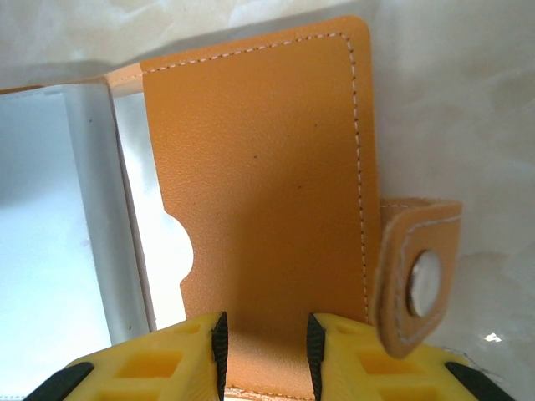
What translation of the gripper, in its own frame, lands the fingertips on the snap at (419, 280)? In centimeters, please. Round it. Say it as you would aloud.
three centimetres to the right / three centimetres up / one centimetre back

